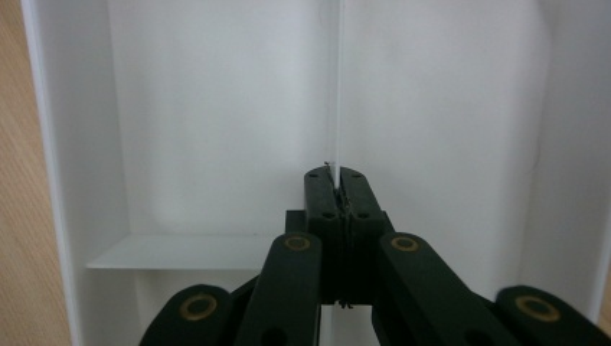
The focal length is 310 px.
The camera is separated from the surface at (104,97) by 149 millimetres.
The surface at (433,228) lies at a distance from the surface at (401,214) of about 20 millimetres.
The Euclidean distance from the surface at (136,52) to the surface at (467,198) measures 190 millimetres.
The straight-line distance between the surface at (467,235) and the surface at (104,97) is 199 millimetres.
